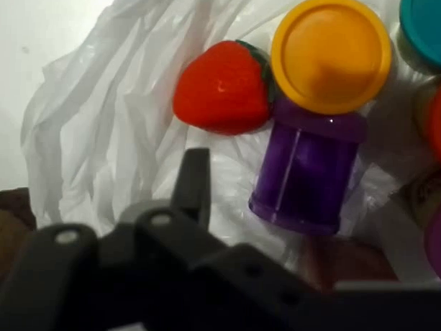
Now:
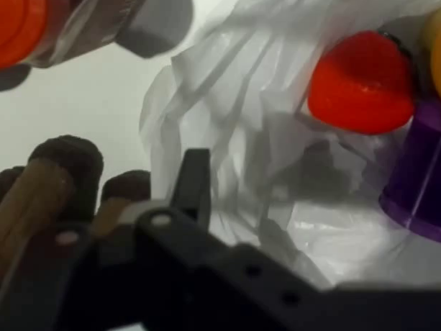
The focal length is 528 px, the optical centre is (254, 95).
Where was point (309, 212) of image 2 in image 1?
hidden
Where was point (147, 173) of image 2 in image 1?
[33, 192]
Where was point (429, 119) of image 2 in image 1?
[284, 116]
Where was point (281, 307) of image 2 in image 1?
on the gripper
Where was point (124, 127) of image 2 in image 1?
[11, 147]
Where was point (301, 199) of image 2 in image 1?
hidden
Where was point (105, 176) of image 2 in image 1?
out of view
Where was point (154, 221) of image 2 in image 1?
on the gripper
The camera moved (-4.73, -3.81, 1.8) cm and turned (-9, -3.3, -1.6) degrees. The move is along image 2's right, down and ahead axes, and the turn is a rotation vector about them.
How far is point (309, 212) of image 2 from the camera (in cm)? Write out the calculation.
Same point in image 1: hidden, so can't triangulate
Depth ≈ 27.4 cm
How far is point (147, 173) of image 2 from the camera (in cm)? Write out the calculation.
Same point in image 1: (33, 192)
Lens distortion: small
With the camera's turn undone = (33, 192) rotated by (9, 3.3, 1.6) degrees = (70, 101)
Shift in x = 70 − 147 = -77 px
Pixels from centre = 70 − 254 = -184 px
Depth = (focal length × move right − pixels from centre × move ahead) / shift = (528 × (-4.73) − (-184) × 1.8) / (-77) = (-2497.44 − (-331.2)) / (-77) = -2166.24 / (-77) = 28.1 cm
